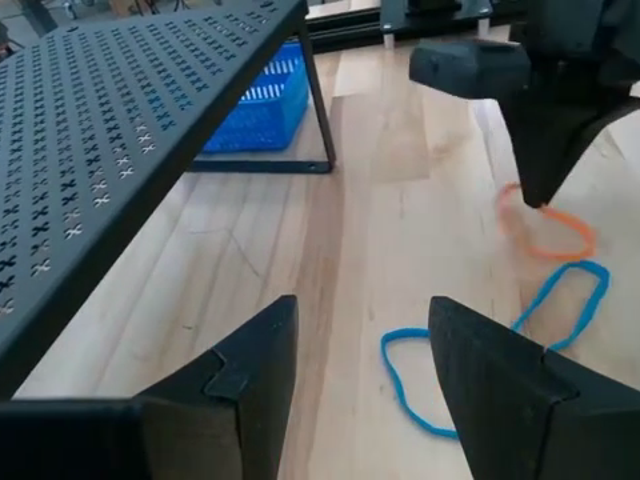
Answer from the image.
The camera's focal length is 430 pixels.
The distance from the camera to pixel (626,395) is 5.9 cm.
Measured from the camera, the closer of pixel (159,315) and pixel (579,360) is pixel (579,360).
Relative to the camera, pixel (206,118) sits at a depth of 19.3 cm.
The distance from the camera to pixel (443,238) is 29.0 cm.
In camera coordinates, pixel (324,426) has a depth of 22.0 cm.
